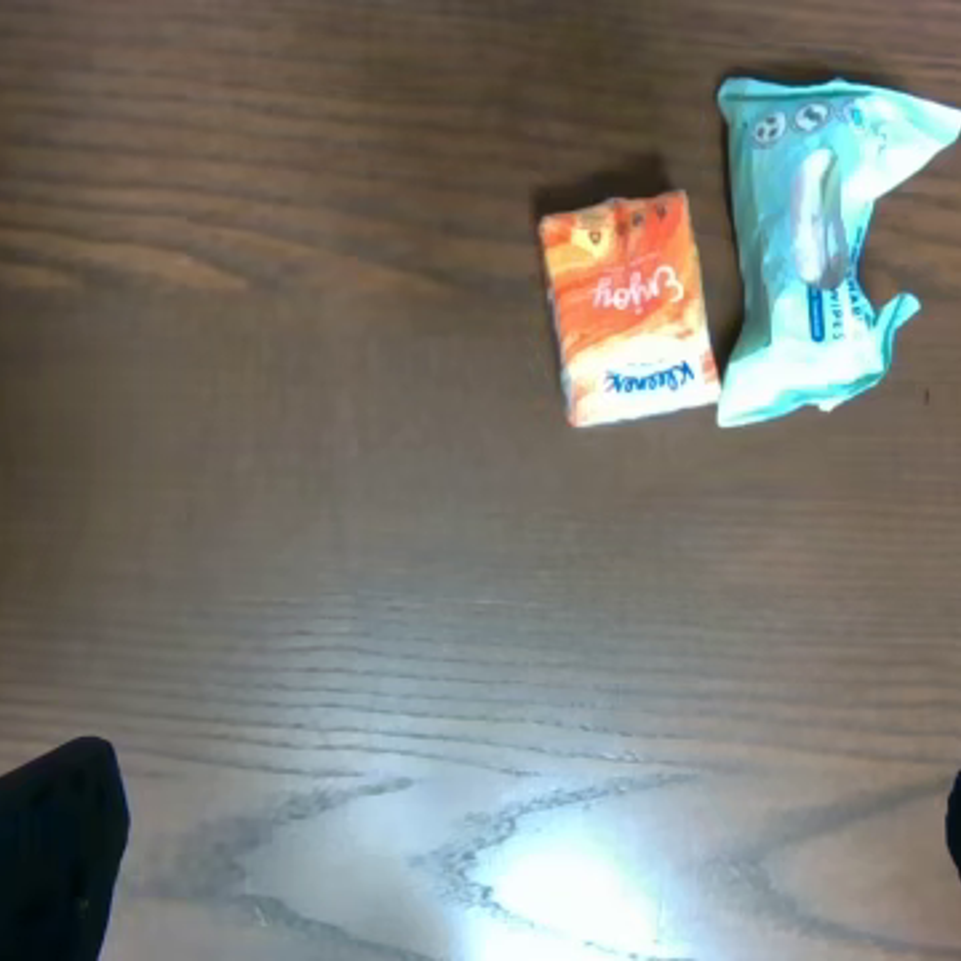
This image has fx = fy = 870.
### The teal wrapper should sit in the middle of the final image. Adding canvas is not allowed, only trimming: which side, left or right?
left

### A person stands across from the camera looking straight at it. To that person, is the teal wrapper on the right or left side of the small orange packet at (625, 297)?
left

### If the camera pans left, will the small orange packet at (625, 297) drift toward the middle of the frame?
no

